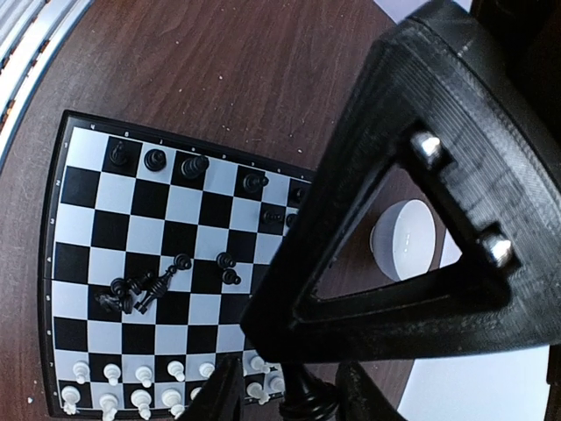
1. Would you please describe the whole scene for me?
A black gripper reaches over a chessboard with black and white squares on a brown wooden-looking table. White pieces are lined up along the near side, while black pieces are scattered around the board, some of them lying down. A white bowl sits to the right, and a ribbed silver metal object is at the upper left.
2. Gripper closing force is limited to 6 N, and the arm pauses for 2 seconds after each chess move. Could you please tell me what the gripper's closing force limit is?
6 N
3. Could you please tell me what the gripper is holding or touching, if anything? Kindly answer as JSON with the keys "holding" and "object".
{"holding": true, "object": "black chess piece"}
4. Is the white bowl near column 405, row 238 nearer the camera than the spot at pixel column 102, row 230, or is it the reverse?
the spot at pixel column 102, row 230
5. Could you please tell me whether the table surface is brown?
Yes, it is brown.
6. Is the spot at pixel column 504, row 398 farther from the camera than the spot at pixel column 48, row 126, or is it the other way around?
the spot at pixel column 504, row 398
